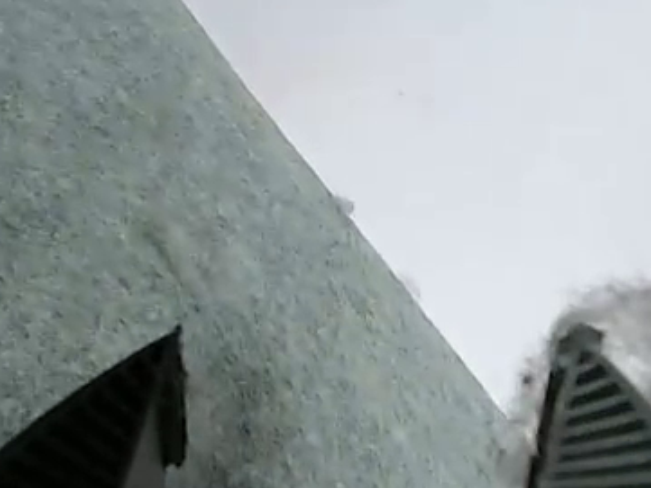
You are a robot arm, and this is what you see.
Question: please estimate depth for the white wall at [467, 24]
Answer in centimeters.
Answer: Close to 43.4 cm.

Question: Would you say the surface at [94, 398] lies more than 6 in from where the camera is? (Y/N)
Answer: N

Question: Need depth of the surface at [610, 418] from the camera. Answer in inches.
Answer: It's about 4.3 in away.

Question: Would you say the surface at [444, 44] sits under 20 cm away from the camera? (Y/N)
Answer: N

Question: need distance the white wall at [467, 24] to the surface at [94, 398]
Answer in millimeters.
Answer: It's about 365 mm.

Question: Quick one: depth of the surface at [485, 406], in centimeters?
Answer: It's about 48.6 cm away.

